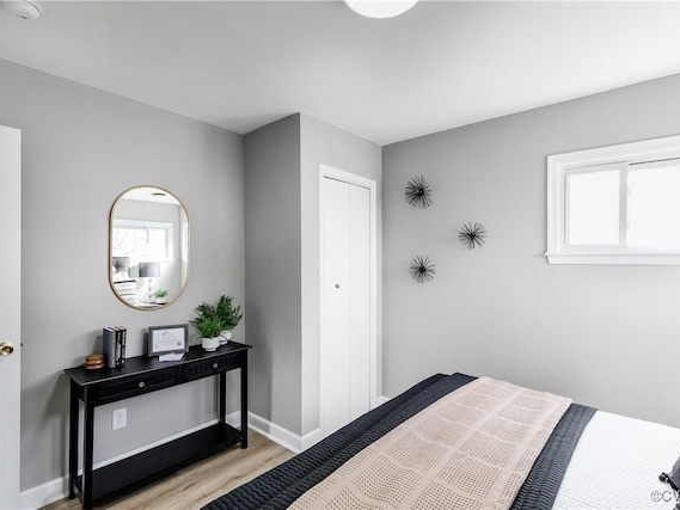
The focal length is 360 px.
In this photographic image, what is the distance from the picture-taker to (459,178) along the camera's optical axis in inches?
119

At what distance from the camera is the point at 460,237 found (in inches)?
118

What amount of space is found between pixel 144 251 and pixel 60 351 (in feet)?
2.55

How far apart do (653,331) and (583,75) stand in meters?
1.61

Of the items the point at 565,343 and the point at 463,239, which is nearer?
the point at 565,343

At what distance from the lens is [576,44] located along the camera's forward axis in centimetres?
186

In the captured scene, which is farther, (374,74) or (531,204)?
(531,204)

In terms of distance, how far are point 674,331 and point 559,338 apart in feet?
1.99

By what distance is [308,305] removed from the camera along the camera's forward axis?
2.75 metres

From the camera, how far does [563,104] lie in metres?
2.53

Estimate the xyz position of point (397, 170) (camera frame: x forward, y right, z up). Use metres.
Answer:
(3.43, 0.54, 0.80)

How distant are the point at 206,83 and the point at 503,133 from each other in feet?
7.10

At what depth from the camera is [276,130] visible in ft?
9.47

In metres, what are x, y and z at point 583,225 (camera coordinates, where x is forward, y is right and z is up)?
(2.54, 1.71, 0.21)

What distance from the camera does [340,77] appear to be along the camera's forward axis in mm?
2195

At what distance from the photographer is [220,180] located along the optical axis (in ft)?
9.94

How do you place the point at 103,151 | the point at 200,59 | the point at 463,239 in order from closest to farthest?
1. the point at 200,59
2. the point at 103,151
3. the point at 463,239

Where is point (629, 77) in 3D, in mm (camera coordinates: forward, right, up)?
(2181, 1749, 1076)

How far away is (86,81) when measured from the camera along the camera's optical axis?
2246 mm

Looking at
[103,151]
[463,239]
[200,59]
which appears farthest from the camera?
[463,239]

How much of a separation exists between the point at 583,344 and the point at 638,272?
22.5 inches

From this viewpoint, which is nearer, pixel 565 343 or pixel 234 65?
pixel 234 65

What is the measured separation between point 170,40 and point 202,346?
1949mm
